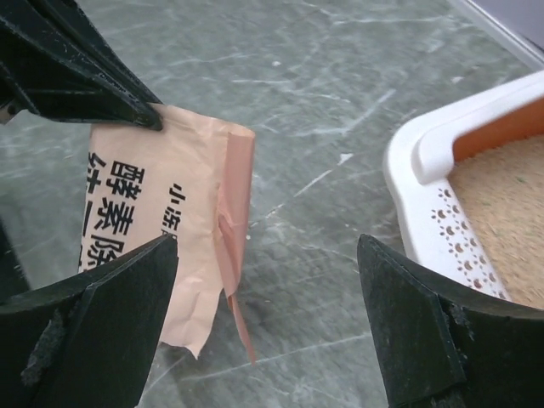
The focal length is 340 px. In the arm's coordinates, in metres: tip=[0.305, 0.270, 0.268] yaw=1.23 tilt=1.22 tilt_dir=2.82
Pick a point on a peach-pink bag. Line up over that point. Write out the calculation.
Peach-pink bag: at (178, 180)
Where the gripper would land: (289, 291)
Error right in the image ≈ -0.065 m
Error up in the image ≈ 0.055 m
Image right, in the arm's axes = (cos(yaw), sin(yaw)) = (cos(1.23), sin(1.23)) = (0.334, 0.942)
Image up, in the arm's axes = (-sin(yaw), cos(yaw)) = (-0.942, 0.334)
Move = error right × image right + error up × image up = -0.065 × (0.334, 0.942) + 0.055 × (-0.942, 0.334) = (-0.074, -0.043) m
Target = tip + move = (0.305, 0.270) + (-0.074, -0.043) = (0.231, 0.227) m
Length of the move = √((-0.074)² + (-0.043)²) = 0.086 m
Lined up before the move (within 0.02 m)? 0.086 ≥ 0.02, so no
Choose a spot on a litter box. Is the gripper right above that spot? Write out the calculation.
Litter box: at (497, 116)
Where the gripper would land: (289, 291)
Error right in the image ≈ 0.188 m
Error up in the image ≈ 0.135 m
Image right, in the arm's axes = (cos(yaw), sin(yaw)) = (cos(1.23), sin(1.23)) = (0.334, 0.942)
Image up, in the arm's axes = (-sin(yaw), cos(yaw)) = (-0.942, 0.334)
Move = error right × image right + error up × image up = 0.188 × (0.334, 0.942) + 0.135 × (-0.942, 0.334) = (-0.064, 0.222) m
Target = tip + move = (0.305, 0.270) + (-0.064, 0.222) = (0.241, 0.492) m
Length of the move = √((-0.064)² + 0.222²) = 0.231 m
Lined up (within 0.02 m)? 0.231 ≥ 0.02, so no
